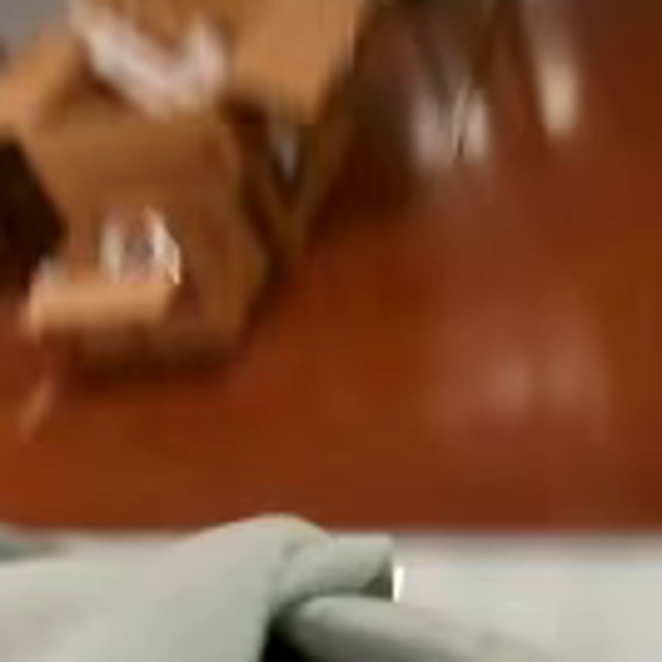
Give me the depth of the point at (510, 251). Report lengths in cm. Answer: It's about 98.4 cm away.
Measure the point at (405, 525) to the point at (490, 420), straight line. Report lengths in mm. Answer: Looks like 106 mm.
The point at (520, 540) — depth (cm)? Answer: 74.5 cm or so.
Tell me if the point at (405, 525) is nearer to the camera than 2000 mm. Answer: Yes.
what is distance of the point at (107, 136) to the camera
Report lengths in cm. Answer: I'd estimate 108.3 cm.
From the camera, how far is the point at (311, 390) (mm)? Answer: Roughly 943 mm from the viewpoint.
